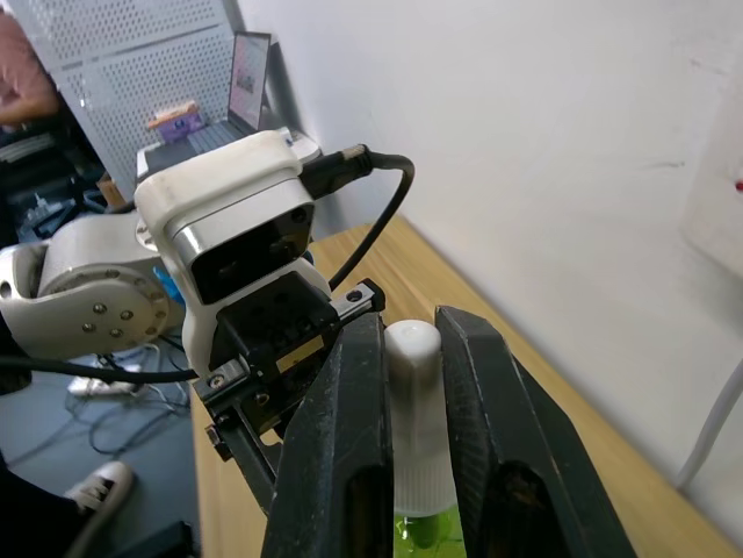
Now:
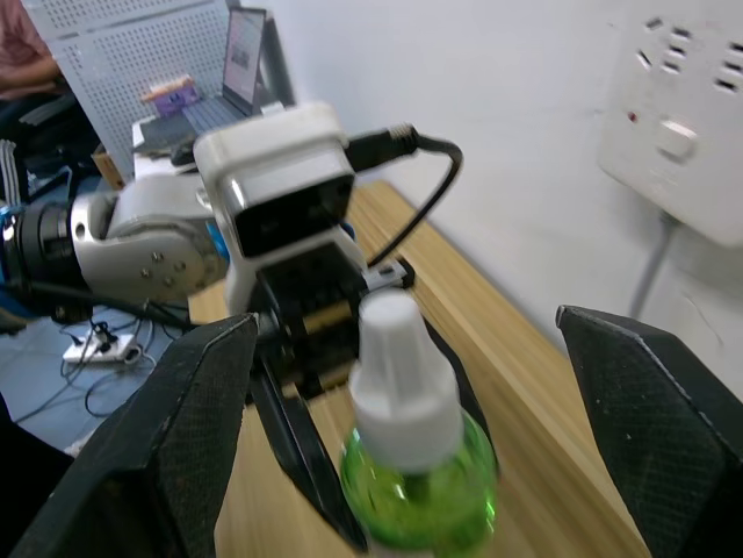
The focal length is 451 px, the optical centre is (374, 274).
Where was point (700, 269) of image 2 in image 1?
out of view
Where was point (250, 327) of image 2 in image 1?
on the gripper
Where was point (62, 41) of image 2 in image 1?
[66, 71]
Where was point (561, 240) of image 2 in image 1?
[613, 305]
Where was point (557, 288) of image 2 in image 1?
[607, 358]
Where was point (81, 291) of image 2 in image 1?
moved
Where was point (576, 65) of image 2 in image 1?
[641, 105]
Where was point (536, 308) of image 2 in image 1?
[579, 375]
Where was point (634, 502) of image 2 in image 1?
on the gripper
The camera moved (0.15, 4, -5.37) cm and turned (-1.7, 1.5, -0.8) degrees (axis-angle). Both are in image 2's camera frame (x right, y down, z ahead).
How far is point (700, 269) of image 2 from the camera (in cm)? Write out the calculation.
Same point in image 1: out of view, so can't triangulate
Estimated depth ≈ 23.5 cm
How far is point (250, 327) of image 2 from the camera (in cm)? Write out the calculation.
Same point in image 1: it moves with the camera, so can't triangulate
Estimated depth ≈ 10.0 cm
